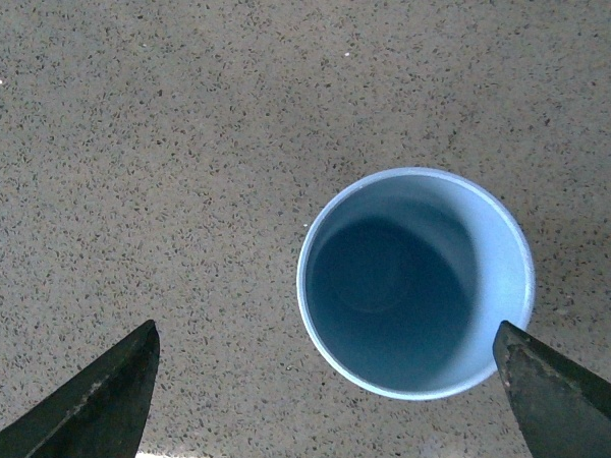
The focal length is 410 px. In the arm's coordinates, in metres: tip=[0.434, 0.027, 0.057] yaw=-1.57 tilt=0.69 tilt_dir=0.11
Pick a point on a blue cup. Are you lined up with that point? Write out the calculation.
Blue cup: pixel (414, 262)
Going straight down, the gripper lands at: (319, 330)
Offset right in the picture ~ 0.056 m
Offset up in the picture ~ 0.037 m
Picture right, in the arm's axes = (cos(yaw), sin(yaw)) = (cos(-1.57), sin(-1.57)) = (0.001, -1.000)
Picture up, in the arm's axes = (-sin(yaw), cos(yaw)) = (1.000, 0.001)
Move = offset right * picture right + offset up * picture up = 0.056 * (0.001, -1.000) + 0.037 * (1.000, 0.001) = (0.037, -0.056) m
New position = tip + move = (0.434, 0.027) + (0.037, -0.056) = (0.471, -0.029) m
Length of the move = sqrt(0.037**2 + (-0.056)**2) = 0.067 m
Lined up (within 0.02 m)? 0.067 >= 0.02, so no
